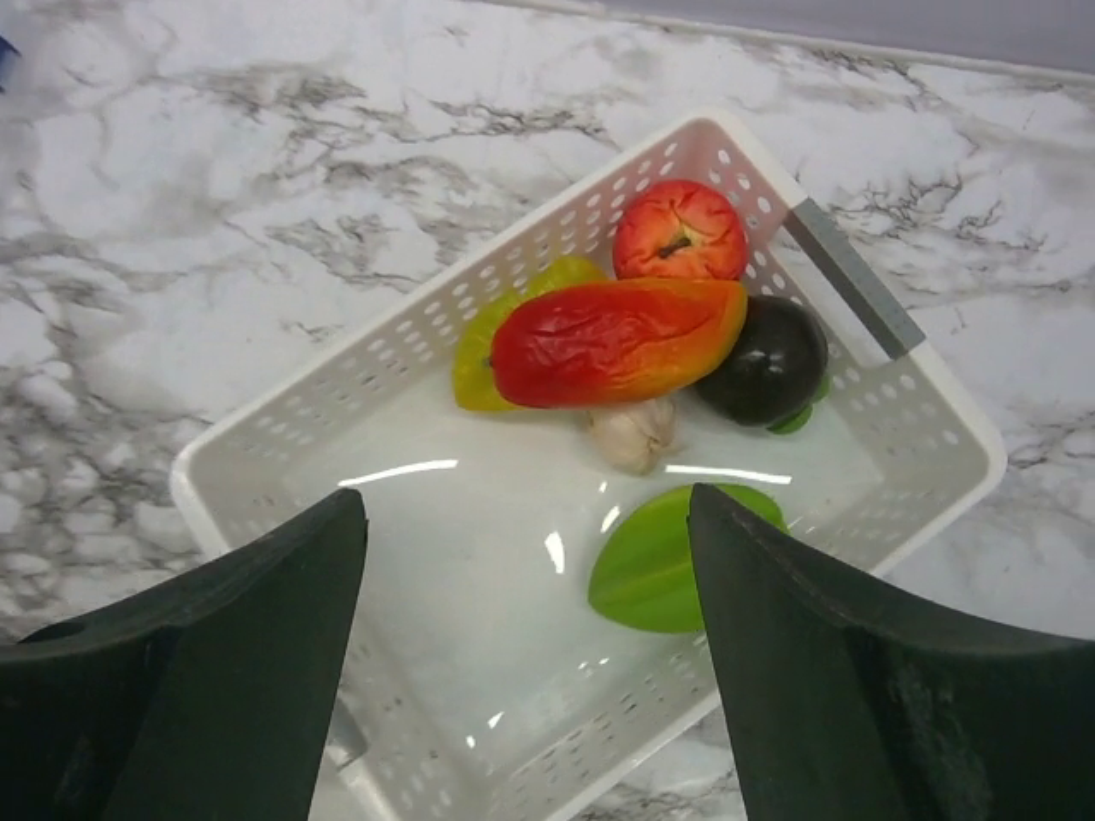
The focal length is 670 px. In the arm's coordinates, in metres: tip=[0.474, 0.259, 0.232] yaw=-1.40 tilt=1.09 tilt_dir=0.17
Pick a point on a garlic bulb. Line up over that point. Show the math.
Garlic bulb: pixel (633, 435)
Where the gripper would land: (546, 536)
Gap right in the image ≈ 0.043 m
Gap up in the image ≈ 0.044 m
Image right, in the arm's axes = (cos(yaw), sin(yaw)) = (cos(-1.40), sin(-1.40)) = (0.170, -0.985)
Image up, in the arm's axes = (-sin(yaw), cos(yaw)) = (0.985, 0.170)
Move = gap right · image right + gap up · image up = 0.043 · (0.170, -0.985) + 0.044 · (0.985, 0.170) = (0.051, -0.035) m
New position = tip + move = (0.474, 0.259) + (0.051, -0.035) = (0.525, 0.224) m
Length of the move = √(0.051² + (-0.035)²) = 0.062 m
Lined up to begin with (within 0.02 m)? 0.062 ≥ 0.02, so no
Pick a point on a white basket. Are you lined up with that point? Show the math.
White basket: pixel (503, 705)
Where the gripper would land: (546, 536)
Gap right in the image ≈ -0.023 m
Gap up in the image ≈ -0.084 m
Image right, in the arm's axes = (cos(yaw), sin(yaw)) = (cos(-1.40), sin(-1.40)) = (0.170, -0.985)
Image up, in the arm's axes = (-sin(yaw), cos(yaw)) = (0.985, 0.170)
Move = gap right · image right + gap up · image up = -0.023 · (0.170, -0.985) + (-0.084) · (0.985, 0.170) = (-0.087, 0.008) m
New position = tip + move = (0.474, 0.259) + (-0.087, 0.008) = (0.387, 0.267) m
Length of the move = √((-0.087)² + 0.008²) = 0.087 m
Lined up (within 0.02 m)? 0.087 ≥ 0.02, so no
